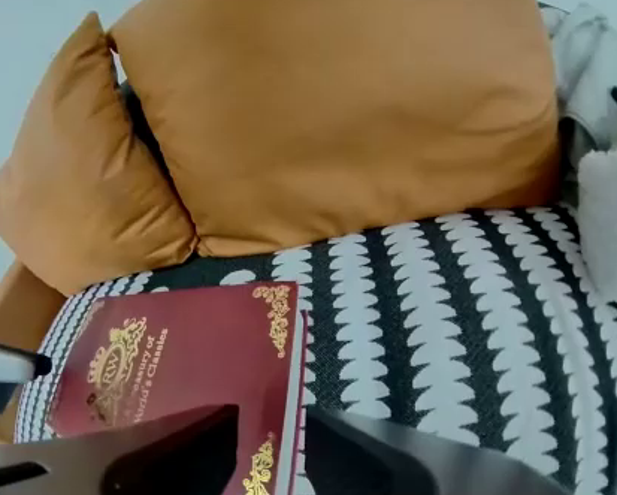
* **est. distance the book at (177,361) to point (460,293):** 24.7 cm.
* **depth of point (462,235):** 23.2 cm.
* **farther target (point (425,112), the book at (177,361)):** Point (425,112).
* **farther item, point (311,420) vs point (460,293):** Point (460,293).
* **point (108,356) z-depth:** 14.5 cm.
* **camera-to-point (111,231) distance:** 24.9 cm.
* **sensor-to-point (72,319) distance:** 27.8 cm.
